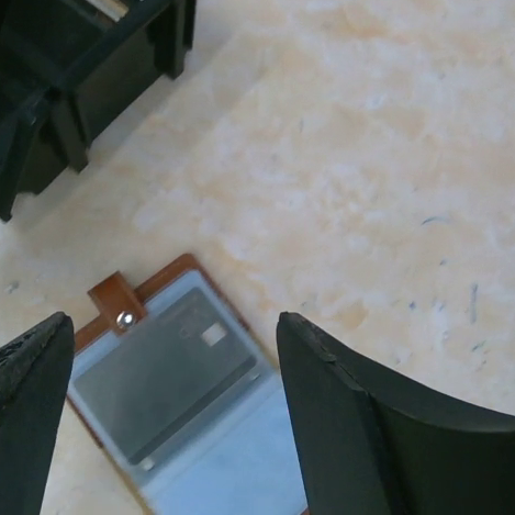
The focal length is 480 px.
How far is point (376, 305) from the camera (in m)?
0.281
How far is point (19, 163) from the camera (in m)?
0.231
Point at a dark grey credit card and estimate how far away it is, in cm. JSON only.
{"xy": [181, 358], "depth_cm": 25.6}
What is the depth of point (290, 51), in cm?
32.6
